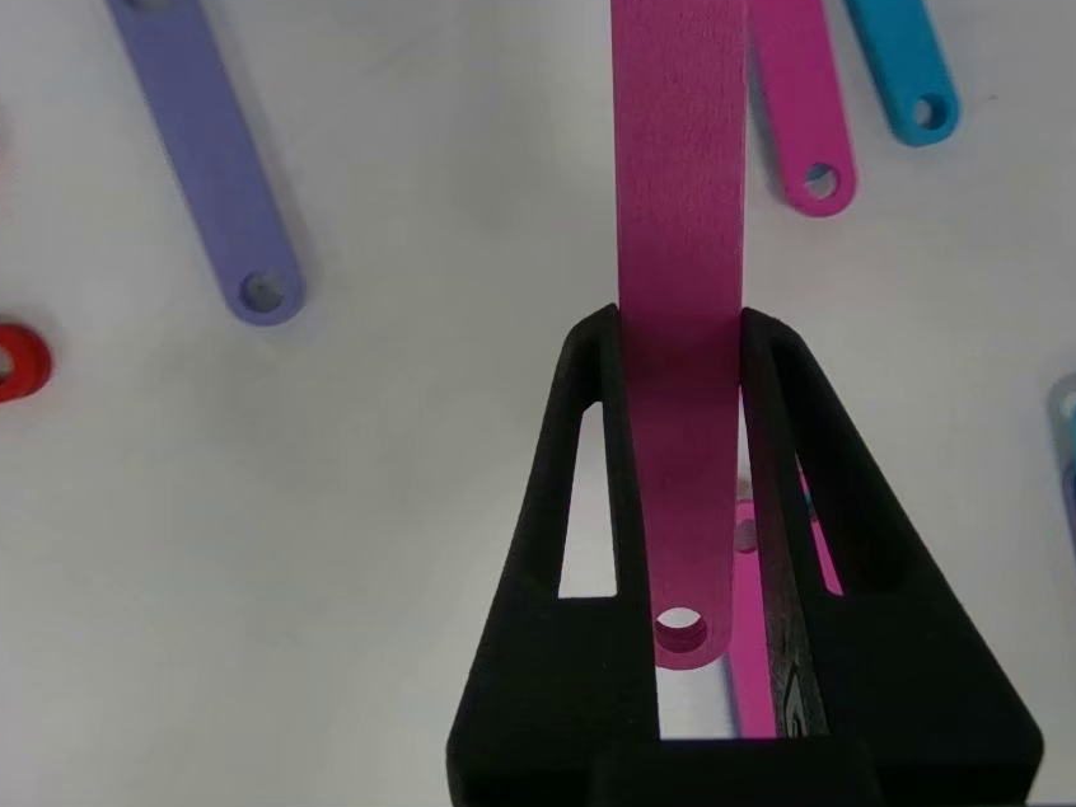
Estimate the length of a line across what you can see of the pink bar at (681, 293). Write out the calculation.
Real size ≈ 1.7 cm
Endpoints: (620, 293), (739, 293)
Size in pixels = 739 - 620 = 119 px
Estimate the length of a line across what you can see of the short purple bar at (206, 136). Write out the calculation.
Real size ≈ 1.9 cm
Endpoints: (167, 152), (245, 121)
Size in pixels = sqrt((245 - 167)^2 + (152 - 121)^2) = 84 px
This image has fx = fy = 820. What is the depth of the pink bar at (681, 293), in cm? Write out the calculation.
Depth = focal length * real size / size in pixels = 820 * 1.7 / 119 = 11.7 cm
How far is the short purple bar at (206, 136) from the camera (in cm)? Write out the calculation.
Depth = focal length * real size / size in pixels = 820 * 1.9 / 84 = 18.5 cm
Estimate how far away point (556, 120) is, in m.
0.211
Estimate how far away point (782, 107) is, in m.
0.210
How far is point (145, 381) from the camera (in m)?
0.199
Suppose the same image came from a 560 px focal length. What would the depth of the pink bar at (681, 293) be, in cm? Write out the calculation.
Depth = focal length * real size / size in pixels = 560 * 1.7 / 119 = 8.0 cm
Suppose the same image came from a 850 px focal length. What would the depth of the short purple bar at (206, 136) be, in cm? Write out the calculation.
Depth = focal length * real size / size in pixels = 850 * 1.9 / 84 = 19.2 cm
